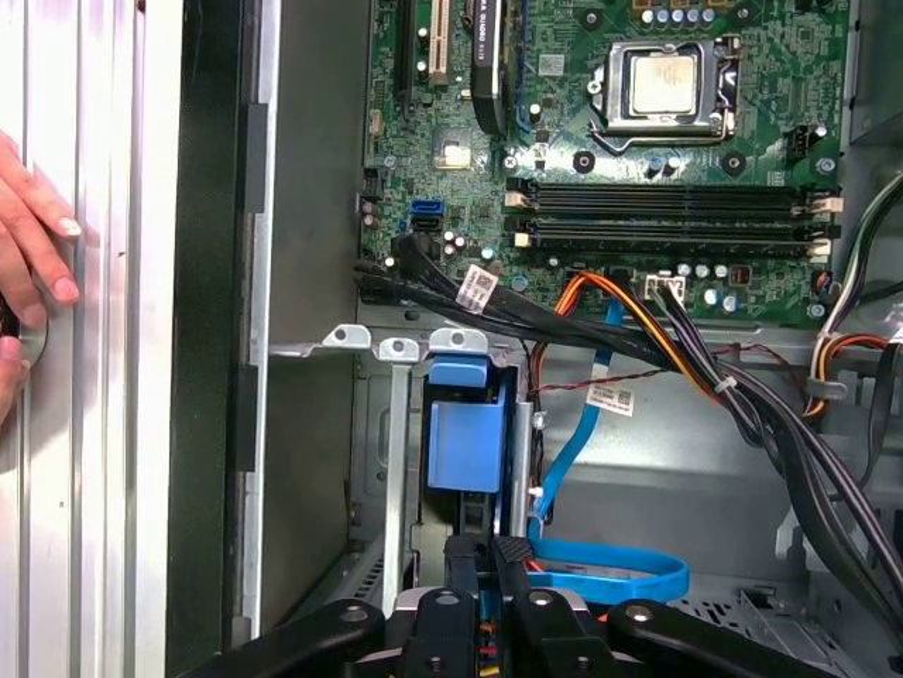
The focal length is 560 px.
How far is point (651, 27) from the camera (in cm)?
28.7
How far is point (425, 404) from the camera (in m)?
0.172
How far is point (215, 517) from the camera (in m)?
0.162
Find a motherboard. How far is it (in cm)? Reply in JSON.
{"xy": [644, 141], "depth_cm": 29.0}
